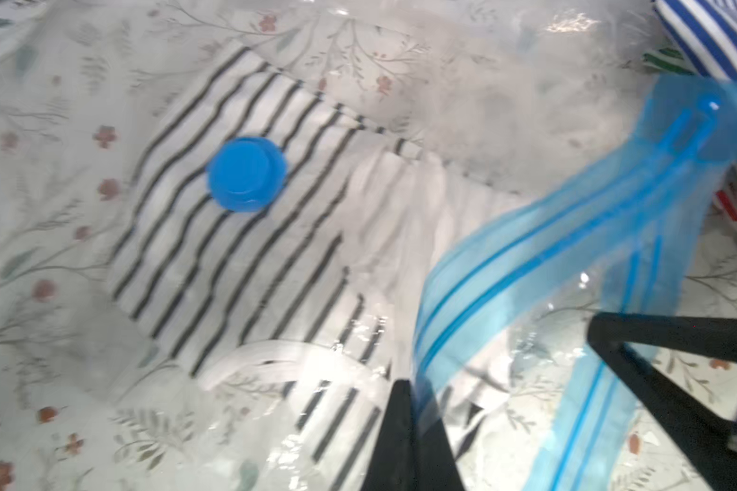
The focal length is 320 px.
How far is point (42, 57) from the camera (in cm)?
24.9
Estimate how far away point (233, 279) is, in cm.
21.8
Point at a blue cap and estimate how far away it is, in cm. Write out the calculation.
Pixel: (247, 170)
Opposite edges: (247, 137), (247, 211)
Span in pixels = 211 - 137 = 74 px
Actual span ~ 4.7 cm
Distance from the camera = focal length * actual span / span in pixels = 320 * 4.7 / 74 = 20.3 cm
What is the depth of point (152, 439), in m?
0.20
